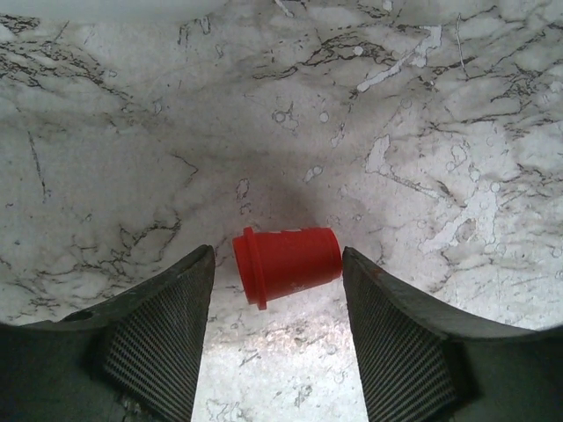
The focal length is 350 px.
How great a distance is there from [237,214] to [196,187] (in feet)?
0.077

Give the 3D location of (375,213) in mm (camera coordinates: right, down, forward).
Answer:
(46, 0, 168)

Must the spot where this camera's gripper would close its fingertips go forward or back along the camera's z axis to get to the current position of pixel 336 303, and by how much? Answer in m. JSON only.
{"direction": "forward", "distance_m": 0.024}

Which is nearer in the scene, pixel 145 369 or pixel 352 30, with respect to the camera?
pixel 145 369

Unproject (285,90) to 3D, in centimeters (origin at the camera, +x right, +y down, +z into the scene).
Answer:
(0.2, -5.7, 16.1)

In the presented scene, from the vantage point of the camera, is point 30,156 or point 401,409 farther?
point 30,156

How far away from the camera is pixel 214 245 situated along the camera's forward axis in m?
0.170

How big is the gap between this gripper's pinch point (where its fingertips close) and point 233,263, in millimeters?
28

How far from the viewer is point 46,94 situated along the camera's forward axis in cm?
16.1

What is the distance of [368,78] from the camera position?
0.527ft

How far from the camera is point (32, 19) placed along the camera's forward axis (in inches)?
6.16

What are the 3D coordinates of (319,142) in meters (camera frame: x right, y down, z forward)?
(0.018, -0.033, 0.164)

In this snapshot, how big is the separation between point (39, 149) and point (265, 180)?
110 millimetres

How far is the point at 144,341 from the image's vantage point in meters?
0.077

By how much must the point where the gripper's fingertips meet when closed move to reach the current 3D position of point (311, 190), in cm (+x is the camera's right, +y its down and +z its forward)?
(2.1, -2.9, 1.7)

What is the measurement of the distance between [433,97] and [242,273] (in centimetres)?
12.0

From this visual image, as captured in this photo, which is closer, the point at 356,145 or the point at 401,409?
the point at 401,409

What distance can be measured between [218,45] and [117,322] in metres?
0.134

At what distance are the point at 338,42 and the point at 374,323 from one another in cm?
12.6

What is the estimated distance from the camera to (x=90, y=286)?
6.77 inches

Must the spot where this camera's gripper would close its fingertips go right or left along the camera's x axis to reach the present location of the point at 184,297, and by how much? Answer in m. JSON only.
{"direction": "left", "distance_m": 0.024}

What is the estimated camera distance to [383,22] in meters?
0.158

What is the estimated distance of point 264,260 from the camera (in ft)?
0.457

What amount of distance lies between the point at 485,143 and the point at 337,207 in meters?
0.077

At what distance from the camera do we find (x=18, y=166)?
16.5 cm
